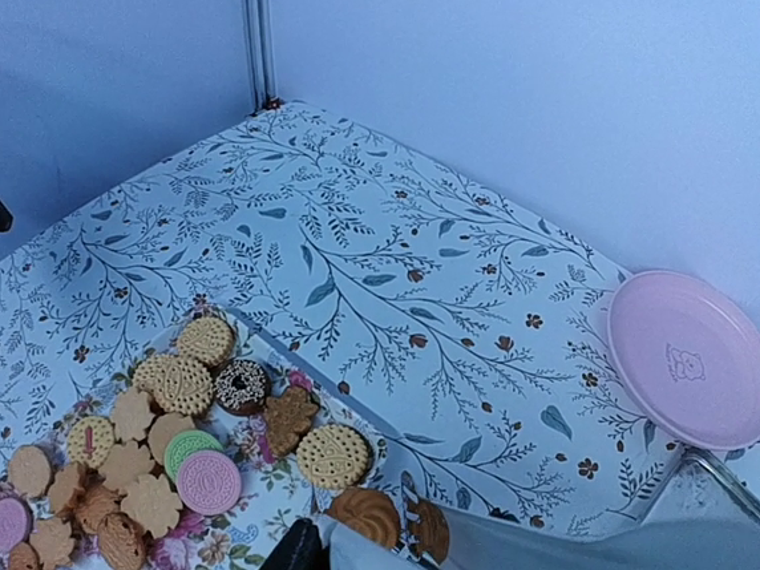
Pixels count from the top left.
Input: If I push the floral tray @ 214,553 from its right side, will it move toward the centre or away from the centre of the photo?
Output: away from the centre
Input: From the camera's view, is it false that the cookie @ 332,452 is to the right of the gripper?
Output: yes
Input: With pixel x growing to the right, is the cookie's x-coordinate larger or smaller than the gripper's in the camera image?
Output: smaller
